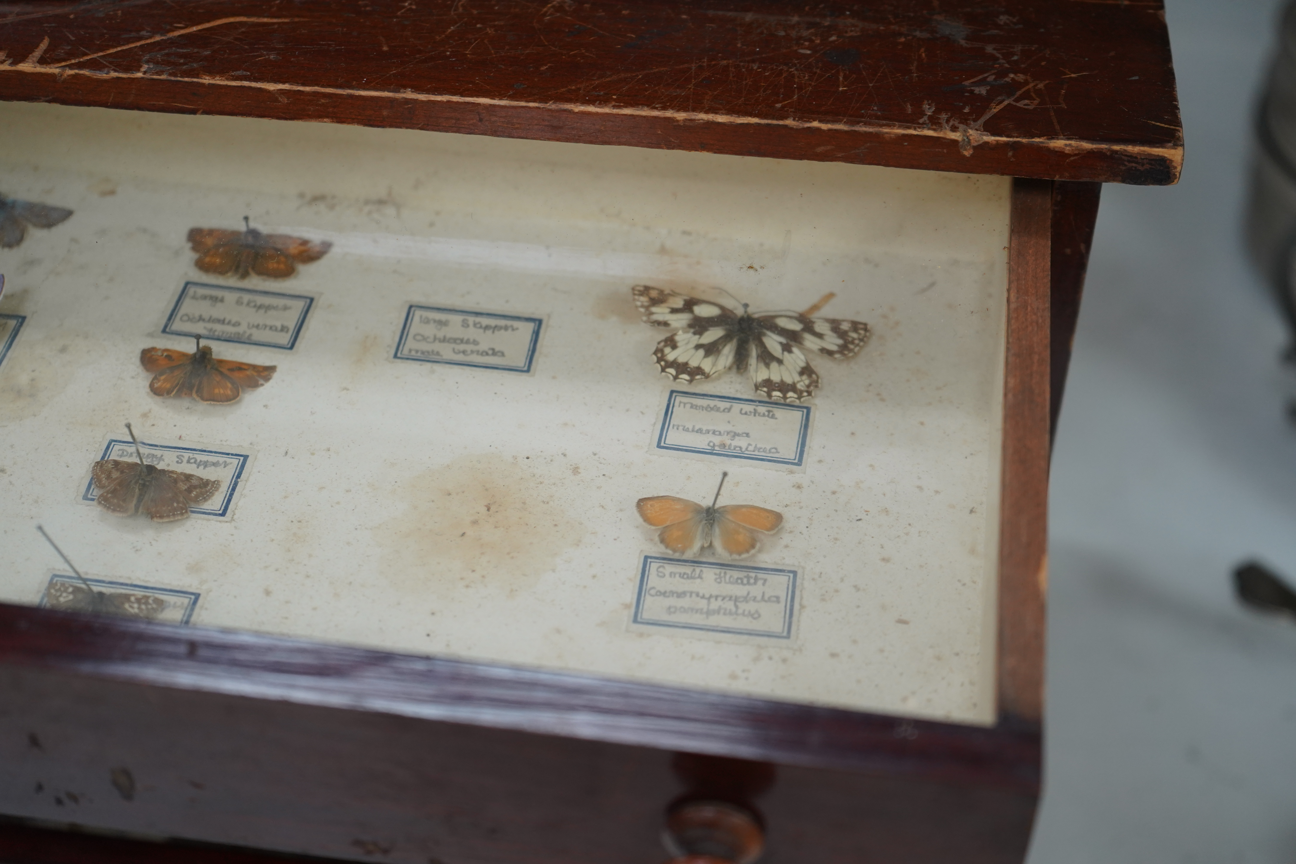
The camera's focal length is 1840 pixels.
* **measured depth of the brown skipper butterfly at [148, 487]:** 15.2 in
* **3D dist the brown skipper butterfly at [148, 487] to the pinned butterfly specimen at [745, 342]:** 5.2 in
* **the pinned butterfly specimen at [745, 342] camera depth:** 16.0 in
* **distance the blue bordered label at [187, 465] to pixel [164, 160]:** 3.9 in
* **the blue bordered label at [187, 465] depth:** 15.5 in
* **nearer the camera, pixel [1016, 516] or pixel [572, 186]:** pixel [1016, 516]
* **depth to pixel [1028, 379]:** 14.0 in
